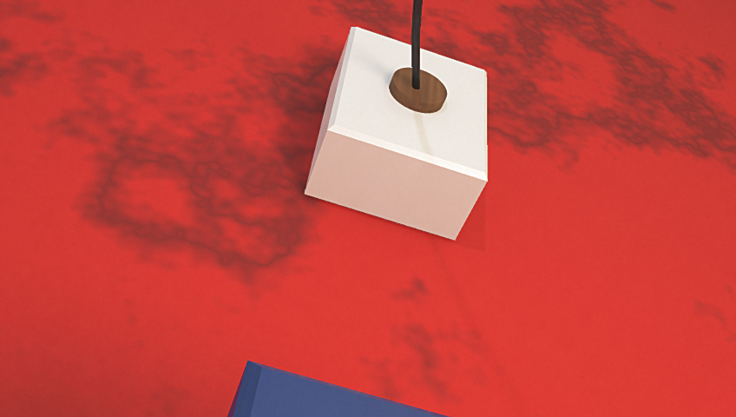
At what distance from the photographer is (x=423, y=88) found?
35.1cm

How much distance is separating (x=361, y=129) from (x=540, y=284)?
0.328 feet

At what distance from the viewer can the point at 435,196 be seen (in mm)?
339

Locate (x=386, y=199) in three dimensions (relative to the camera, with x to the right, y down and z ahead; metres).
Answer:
(0.007, -0.004, 0.342)

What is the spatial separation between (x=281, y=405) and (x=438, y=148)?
9.04 inches

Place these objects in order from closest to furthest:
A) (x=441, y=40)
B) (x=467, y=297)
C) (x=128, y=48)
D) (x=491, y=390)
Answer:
1. (x=491, y=390)
2. (x=467, y=297)
3. (x=128, y=48)
4. (x=441, y=40)

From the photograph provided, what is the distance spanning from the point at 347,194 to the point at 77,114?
11.2 centimetres

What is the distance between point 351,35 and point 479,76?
0.060m

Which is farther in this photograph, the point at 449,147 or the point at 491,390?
the point at 449,147

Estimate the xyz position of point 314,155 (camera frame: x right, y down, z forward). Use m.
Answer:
(-0.022, -0.022, 0.355)

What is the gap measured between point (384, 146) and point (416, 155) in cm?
1.3

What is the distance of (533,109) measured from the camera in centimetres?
45.0

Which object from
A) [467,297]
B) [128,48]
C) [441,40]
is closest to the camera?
[467,297]

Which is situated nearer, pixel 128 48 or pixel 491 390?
pixel 491 390

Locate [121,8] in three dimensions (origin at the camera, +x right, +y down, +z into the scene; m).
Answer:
(-0.116, -0.094, 0.400)

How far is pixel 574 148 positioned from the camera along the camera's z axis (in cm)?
43.5

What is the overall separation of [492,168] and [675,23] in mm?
268

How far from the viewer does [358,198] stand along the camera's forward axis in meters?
0.344

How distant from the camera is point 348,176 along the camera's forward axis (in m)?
0.337

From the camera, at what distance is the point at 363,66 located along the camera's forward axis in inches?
14.09

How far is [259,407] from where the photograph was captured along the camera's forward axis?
11.0 cm

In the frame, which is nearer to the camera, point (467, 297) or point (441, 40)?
point (467, 297)

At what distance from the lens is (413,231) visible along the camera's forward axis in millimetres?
352
